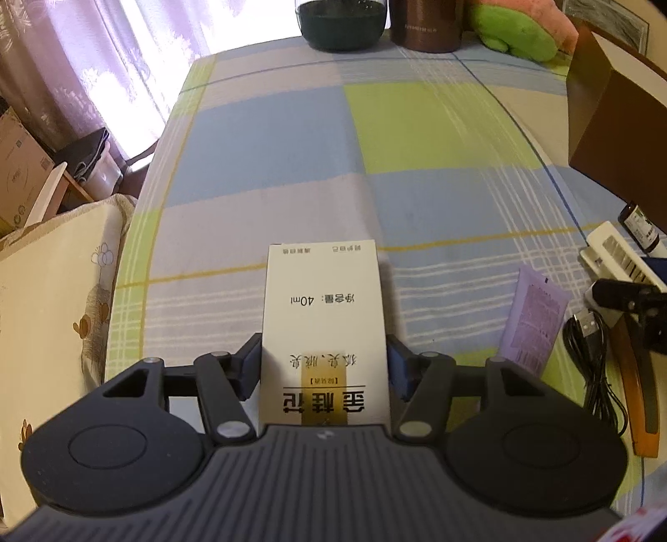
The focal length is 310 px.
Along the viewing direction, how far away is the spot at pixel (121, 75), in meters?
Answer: The depth is 0.999 m.
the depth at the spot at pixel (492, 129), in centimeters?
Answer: Somewhere near 25.5 cm.
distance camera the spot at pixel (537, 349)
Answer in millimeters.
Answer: The camera is 137 mm from the spot at pixel (537, 349).
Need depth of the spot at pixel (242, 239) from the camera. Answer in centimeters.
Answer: That's 21.7 cm.
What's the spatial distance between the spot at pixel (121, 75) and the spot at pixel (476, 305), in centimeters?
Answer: Around 158.8 cm.
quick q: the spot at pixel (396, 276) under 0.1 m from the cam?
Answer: No.
